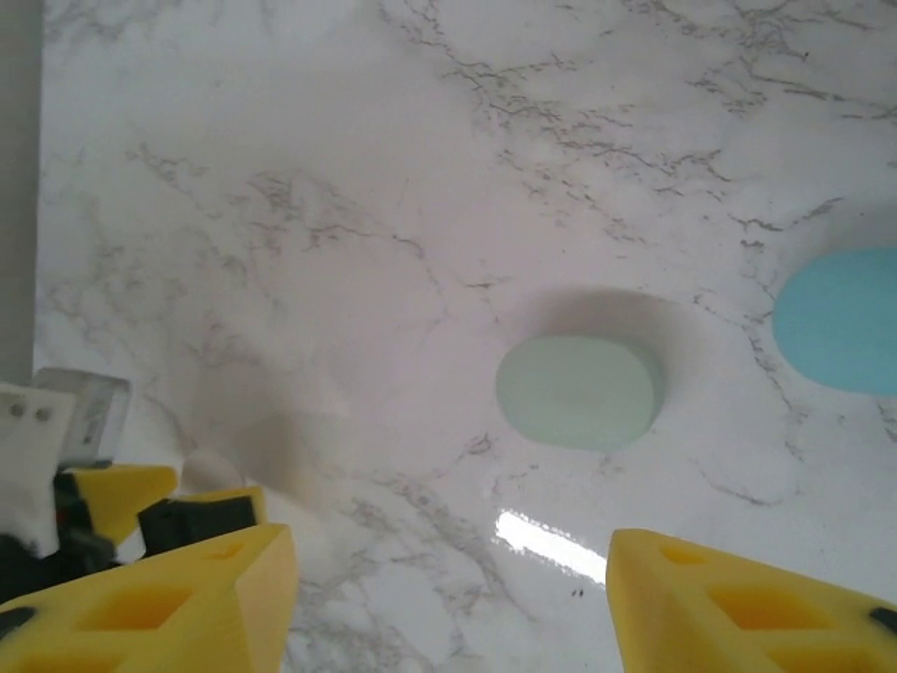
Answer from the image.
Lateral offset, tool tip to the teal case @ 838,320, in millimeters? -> About 111 mm right, I think.
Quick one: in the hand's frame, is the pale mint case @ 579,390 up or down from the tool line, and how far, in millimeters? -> You'd move 29 mm down.
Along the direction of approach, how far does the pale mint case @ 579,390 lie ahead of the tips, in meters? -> Approx. 0.101 m.
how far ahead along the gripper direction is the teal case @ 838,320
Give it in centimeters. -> 7.6 cm more.
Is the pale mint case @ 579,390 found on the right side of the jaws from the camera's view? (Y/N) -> Y
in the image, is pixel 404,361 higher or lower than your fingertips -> Pixel 404,361 is higher in the image.
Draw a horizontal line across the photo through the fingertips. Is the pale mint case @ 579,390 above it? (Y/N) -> Y.
